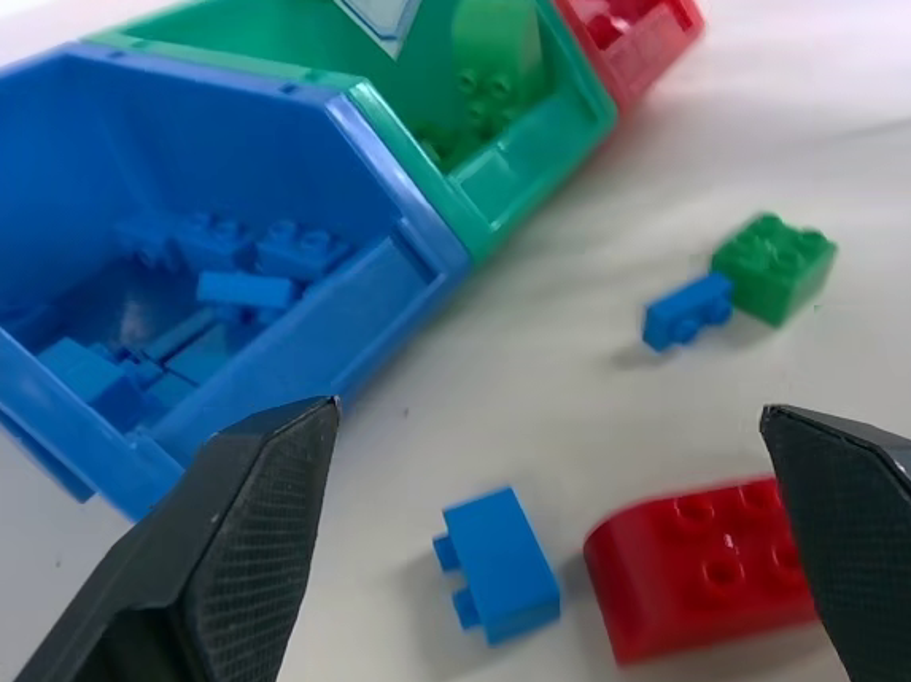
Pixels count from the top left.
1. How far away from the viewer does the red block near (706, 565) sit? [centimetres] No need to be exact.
In this image, the depth of the red block near (706, 565) is roughly 14 centimetres.
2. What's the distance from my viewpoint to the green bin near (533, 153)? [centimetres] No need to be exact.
The green bin near (533, 153) is at a depth of 24 centimetres.
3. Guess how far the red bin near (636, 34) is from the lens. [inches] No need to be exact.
The camera sees the red bin near (636, 34) at a depth of 12 inches.
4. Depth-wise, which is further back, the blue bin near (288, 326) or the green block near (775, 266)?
Given the blue bin near (288, 326) and the green block near (775, 266), the farther one from the lens is the green block.
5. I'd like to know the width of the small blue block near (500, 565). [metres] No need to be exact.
The width of the small blue block near (500, 565) is 0.02 metres.
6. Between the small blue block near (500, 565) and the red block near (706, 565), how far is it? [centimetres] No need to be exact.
As the crow flies, the red block near (706, 565) to the small blue block near (500, 565) is 5 centimetres.
